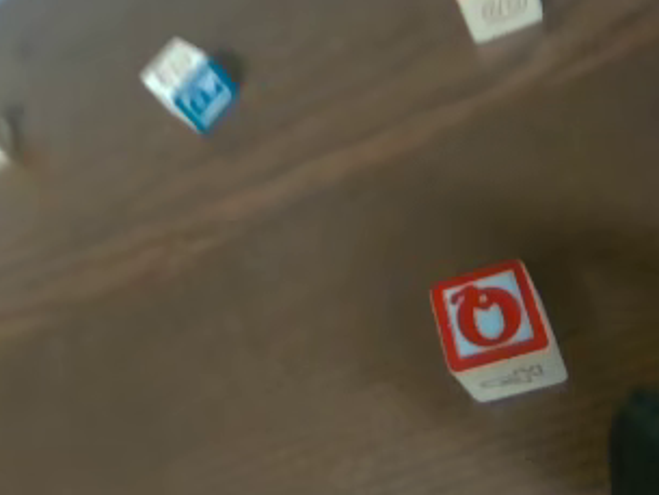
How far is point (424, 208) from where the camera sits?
27.5 centimetres

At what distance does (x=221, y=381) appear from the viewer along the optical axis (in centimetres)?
27.7

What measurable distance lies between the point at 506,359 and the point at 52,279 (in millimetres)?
233

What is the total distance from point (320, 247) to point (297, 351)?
0.143 feet

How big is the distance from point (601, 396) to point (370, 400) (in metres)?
0.073

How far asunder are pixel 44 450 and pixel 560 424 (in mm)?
208

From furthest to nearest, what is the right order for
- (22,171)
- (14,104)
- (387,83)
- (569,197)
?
(14,104)
(22,171)
(387,83)
(569,197)

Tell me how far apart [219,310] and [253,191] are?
2.27 inches

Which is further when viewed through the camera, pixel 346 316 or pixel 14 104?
pixel 14 104

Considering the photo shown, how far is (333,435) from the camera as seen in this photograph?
0.817ft

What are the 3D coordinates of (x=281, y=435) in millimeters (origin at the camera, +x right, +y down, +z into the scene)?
(-18, 67, 257)

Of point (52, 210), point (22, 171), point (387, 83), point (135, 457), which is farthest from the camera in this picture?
point (22, 171)

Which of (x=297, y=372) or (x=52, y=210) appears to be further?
(x=52, y=210)

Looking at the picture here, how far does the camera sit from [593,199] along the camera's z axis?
9.82 inches

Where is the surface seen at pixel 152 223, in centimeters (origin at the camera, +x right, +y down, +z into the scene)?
(-8.6, -1.2, 33.3)

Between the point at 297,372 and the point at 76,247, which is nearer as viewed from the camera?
the point at 297,372

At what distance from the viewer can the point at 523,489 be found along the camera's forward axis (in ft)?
0.716

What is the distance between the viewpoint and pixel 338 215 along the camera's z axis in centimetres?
29.0

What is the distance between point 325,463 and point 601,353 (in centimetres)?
9.6

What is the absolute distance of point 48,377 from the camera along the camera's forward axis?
315 millimetres

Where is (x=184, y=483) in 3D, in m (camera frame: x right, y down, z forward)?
(-0.054, 0.087, 0.263)

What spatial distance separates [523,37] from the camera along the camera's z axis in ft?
0.959

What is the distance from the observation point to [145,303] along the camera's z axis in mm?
312
